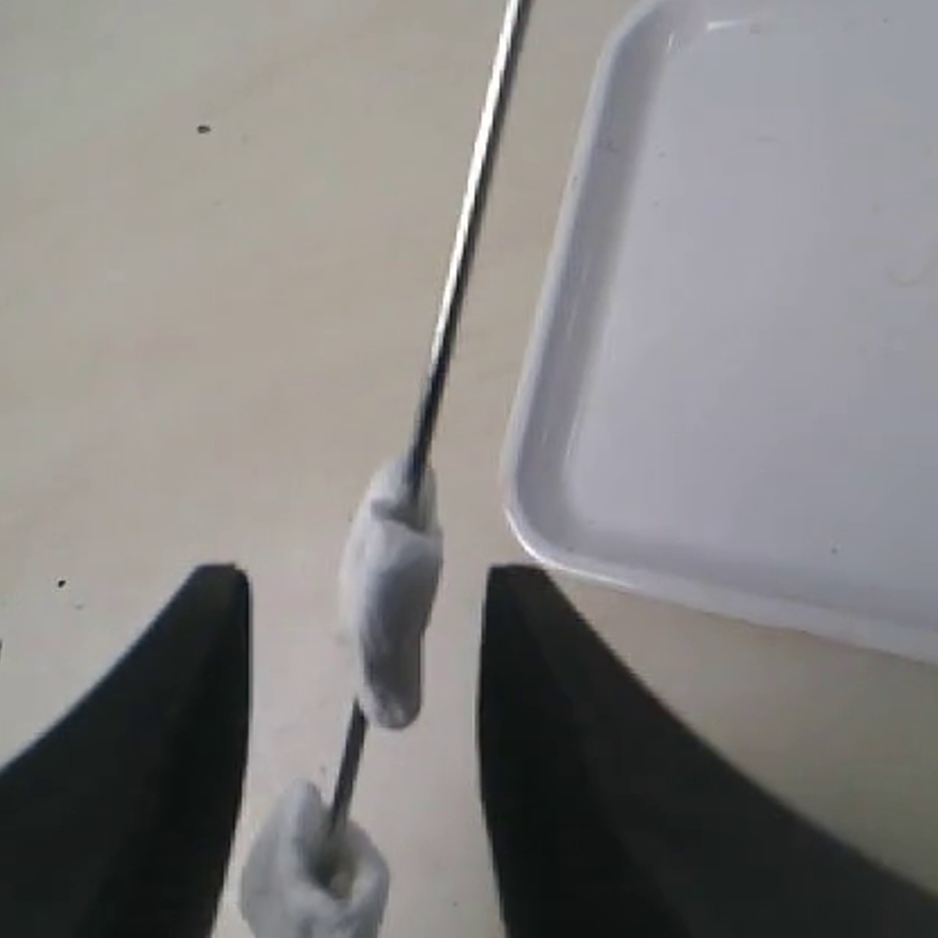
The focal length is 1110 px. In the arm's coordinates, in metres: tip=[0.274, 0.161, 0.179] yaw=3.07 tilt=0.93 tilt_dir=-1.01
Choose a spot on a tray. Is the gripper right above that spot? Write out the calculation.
Tray: pixel (826, 261)
Where the gripper would land: (874, 714)
Gap right in the image: about 0.003 m
Gap up in the image: about 0.120 m
Image right, in the arm's axes = (cos(yaw), sin(yaw)) = (cos(3.07), sin(3.07)) = (-0.997, 0.072)
Image up, in the arm's axes = (-sin(yaw), cos(yaw)) = (-0.072, -0.997)
Move = gap right * image right + gap up * image up = 0.003 * (-0.997, 0.072) + 0.120 * (-0.072, -0.997) = (-0.012, -0.119) m
New position = tip + move = (0.274, 0.161) + (-0.012, -0.119) = (0.262, 0.042) m
Length of the move = sqrt((-0.012)^2 + (-0.119)^2) = 0.120 m
Lined up (within 0.02 m)? 0.120 >= 0.02, so no
